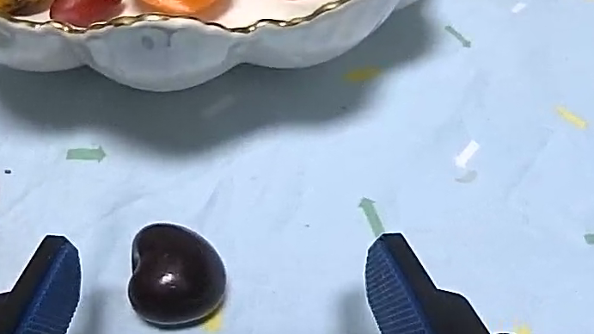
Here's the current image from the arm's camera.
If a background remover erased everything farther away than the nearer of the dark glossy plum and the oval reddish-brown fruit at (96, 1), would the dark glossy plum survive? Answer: Yes
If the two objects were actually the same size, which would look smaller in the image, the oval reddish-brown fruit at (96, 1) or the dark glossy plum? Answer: The oval reddish-brown fruit
